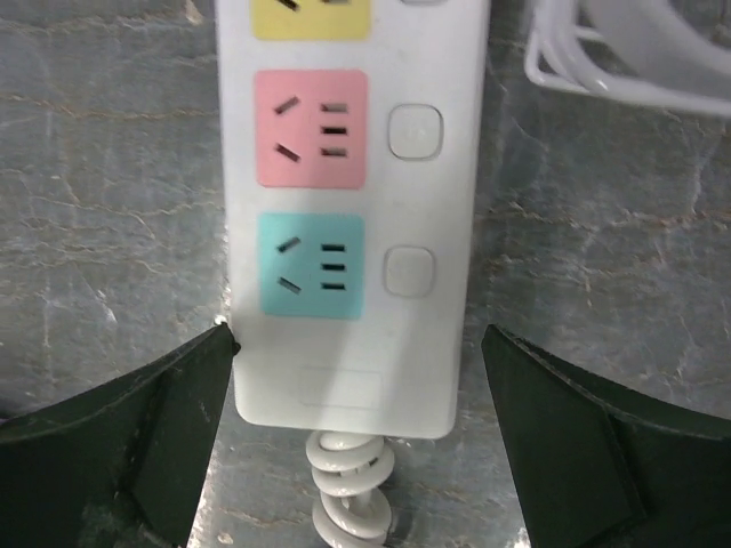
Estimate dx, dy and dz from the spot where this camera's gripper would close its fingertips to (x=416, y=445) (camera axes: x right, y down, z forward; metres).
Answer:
(0.024, 0.052, 0.041)

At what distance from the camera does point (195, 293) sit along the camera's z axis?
7.15 inches

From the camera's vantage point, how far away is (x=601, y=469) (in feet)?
0.247

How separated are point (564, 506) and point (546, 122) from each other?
12.1 centimetres

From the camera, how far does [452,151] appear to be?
0.129 m

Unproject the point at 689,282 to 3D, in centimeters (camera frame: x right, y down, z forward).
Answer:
(12.0, 0.3, 16.2)

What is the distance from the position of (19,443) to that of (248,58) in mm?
108

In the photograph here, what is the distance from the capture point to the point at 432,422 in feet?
0.496

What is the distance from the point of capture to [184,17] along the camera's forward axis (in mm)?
156

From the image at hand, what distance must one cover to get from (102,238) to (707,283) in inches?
9.19

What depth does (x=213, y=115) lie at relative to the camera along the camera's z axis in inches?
6.45

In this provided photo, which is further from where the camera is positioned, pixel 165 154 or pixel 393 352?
pixel 165 154

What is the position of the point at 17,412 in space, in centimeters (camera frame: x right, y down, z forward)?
(-16.0, 6.4, 20.5)

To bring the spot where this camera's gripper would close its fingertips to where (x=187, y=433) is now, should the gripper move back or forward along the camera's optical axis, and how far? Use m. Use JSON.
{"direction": "back", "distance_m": 0.036}

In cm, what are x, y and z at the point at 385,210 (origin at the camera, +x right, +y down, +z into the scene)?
(0.7, -1.9, 13.4)

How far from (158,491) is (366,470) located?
0.275 feet

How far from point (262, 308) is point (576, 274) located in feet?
0.376

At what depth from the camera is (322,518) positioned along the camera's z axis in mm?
169

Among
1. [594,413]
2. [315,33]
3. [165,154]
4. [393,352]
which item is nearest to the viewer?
[594,413]

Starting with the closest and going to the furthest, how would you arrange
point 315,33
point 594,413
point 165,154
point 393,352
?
1. point 594,413
2. point 315,33
3. point 393,352
4. point 165,154

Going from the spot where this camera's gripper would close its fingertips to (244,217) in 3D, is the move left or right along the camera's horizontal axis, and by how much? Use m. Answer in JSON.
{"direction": "left", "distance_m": 0.035}

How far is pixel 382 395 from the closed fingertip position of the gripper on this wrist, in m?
0.021

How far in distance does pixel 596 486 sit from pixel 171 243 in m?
0.162

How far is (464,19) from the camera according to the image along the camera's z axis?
120 mm

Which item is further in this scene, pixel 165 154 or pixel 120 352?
pixel 120 352

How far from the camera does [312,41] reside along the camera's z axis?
0.124m

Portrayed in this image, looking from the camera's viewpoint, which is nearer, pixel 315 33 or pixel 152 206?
pixel 315 33
